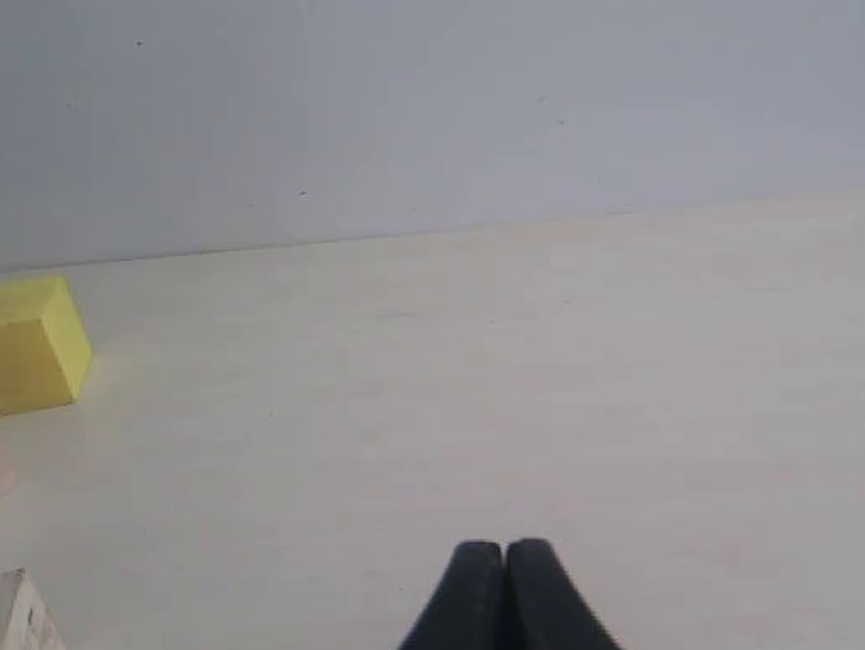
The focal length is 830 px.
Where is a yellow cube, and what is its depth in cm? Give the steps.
Pixel: (22, 344)
Endpoints: (14, 281), (32, 408)
Size in the image = √((32 − 14)² + (408 − 281)²) = 128 px
Physical size ≈ 7.8 cm
Distance from the camera = focal length × physical size / size in the image = 830 × 7.8 / 128 = 50.6 cm
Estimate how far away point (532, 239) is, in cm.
66.0
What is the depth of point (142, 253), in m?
0.686
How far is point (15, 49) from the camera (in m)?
0.591
